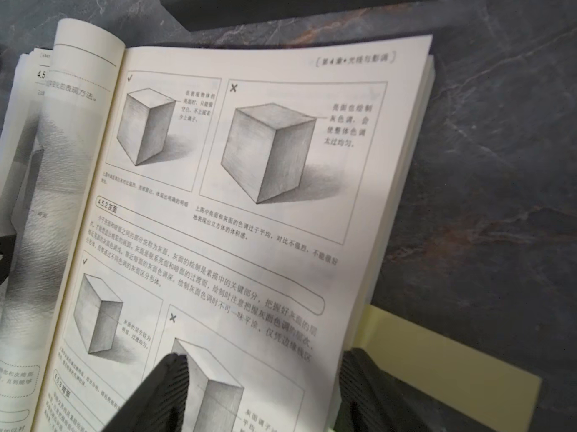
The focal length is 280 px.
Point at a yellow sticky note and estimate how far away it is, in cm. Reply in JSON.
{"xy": [446, 370], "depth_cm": 10.4}
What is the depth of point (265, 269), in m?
0.13
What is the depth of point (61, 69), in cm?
16.6
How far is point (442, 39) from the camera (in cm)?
11.5
